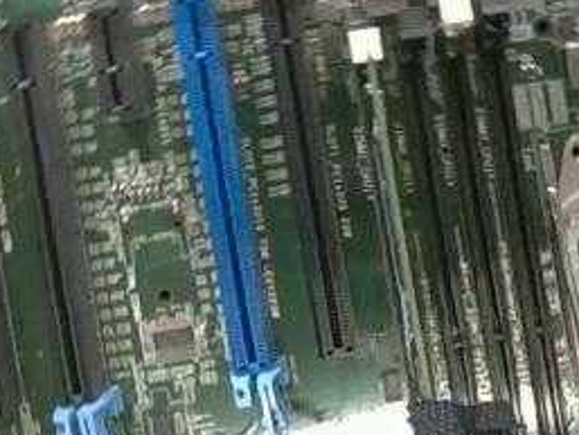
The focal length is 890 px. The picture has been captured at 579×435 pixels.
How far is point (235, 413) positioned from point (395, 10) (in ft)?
0.351

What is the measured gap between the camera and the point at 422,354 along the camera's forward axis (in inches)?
8.78

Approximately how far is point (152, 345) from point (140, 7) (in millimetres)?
83

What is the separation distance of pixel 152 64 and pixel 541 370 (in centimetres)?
12.3

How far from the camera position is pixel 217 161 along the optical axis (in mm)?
215

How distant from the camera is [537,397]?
0.222m

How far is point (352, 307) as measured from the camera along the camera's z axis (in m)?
0.226

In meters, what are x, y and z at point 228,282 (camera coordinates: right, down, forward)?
(-0.014, 0.015, 0.217)

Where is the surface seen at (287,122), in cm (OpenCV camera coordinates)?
(0.0, -2.3, 21.3)

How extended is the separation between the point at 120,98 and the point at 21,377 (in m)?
0.073

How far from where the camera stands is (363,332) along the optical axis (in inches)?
8.90

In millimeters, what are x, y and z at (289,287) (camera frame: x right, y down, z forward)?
(1, 17, 226)

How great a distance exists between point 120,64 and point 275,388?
0.084 m

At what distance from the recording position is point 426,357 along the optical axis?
0.732 ft

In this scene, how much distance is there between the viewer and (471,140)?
214mm

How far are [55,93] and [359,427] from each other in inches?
4.35

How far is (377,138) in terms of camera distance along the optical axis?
219 millimetres

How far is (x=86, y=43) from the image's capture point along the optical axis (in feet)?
0.732
